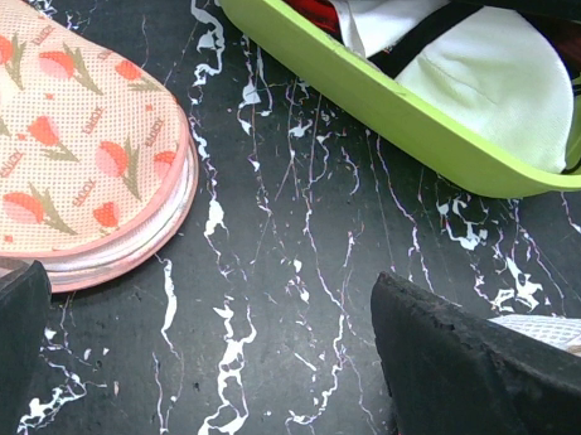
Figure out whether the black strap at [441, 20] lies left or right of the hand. right
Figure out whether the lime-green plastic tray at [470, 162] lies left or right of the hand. right
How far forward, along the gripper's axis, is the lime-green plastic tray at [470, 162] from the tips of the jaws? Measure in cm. 18.2 centimeters
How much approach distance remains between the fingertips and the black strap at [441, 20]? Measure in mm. 253 millimeters
